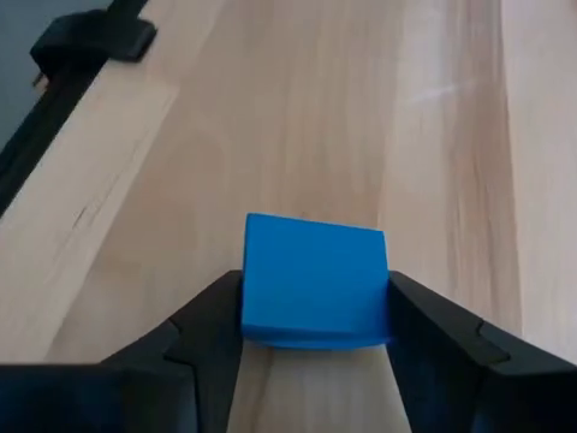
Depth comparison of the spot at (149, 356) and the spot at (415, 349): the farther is the spot at (415, 349).
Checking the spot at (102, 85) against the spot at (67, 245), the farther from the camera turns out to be the spot at (102, 85).
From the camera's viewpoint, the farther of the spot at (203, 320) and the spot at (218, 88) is the spot at (218, 88).
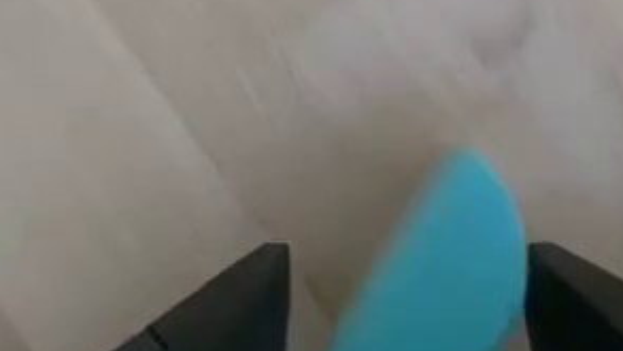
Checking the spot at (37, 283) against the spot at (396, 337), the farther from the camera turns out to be the spot at (37, 283).
